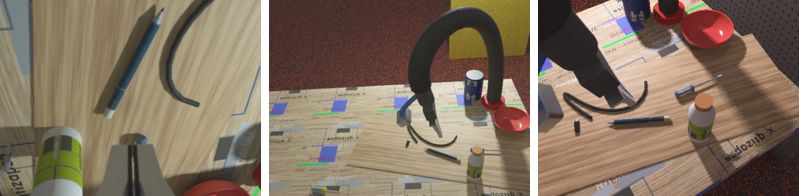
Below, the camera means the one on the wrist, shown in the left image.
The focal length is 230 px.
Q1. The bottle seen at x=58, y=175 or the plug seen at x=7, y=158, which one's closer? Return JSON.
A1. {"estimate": "bottle"}

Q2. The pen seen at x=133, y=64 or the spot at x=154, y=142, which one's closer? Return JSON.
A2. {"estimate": "pen seen at x=133, y=64"}

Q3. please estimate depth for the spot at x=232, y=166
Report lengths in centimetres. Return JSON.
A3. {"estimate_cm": 38.8}

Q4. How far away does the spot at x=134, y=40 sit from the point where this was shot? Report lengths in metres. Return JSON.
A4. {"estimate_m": 0.226}

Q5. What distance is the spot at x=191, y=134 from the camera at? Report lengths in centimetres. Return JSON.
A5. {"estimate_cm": 32.0}

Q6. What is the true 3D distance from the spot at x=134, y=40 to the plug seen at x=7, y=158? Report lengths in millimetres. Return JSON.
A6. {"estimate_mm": 208}

